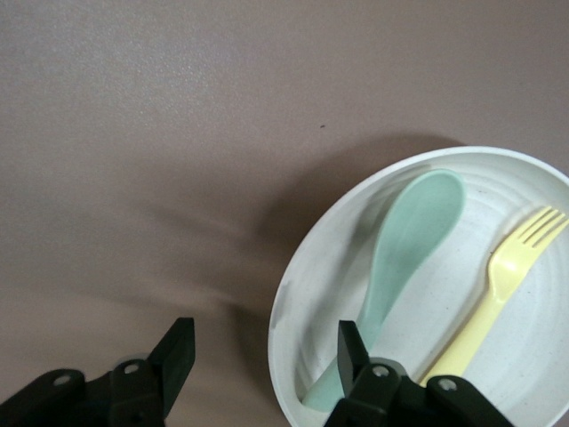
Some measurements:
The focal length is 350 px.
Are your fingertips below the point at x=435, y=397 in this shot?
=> no
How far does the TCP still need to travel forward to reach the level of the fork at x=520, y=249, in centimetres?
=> 4.0 cm
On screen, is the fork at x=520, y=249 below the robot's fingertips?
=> no
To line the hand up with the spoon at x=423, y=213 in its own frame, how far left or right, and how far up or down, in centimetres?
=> right 8.1 cm, then up 6.3 cm
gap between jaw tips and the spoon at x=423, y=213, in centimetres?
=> 10.4 cm
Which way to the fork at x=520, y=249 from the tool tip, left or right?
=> right
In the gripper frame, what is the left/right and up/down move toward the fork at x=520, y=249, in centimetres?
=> right 14.7 cm, then up 4.0 cm
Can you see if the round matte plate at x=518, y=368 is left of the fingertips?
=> no
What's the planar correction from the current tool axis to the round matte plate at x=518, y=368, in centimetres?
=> right 16.2 cm, then down 4.2 cm
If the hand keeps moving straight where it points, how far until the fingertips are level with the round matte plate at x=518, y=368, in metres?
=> 0.056 m
